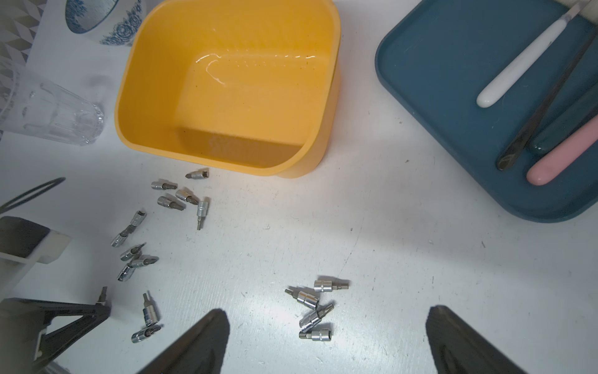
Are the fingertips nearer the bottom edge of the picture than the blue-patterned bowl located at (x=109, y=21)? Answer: Yes.
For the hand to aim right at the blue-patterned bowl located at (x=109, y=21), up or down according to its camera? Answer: Up.
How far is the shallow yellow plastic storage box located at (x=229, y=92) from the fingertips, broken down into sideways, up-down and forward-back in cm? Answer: 10.7 centimeters left, 7.5 centimeters up, 23.5 centimeters forward.
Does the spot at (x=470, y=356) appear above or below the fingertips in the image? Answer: Below.
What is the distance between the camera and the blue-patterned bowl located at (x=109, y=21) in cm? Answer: 28.7 centimeters.
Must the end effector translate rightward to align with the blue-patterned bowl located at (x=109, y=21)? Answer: No.
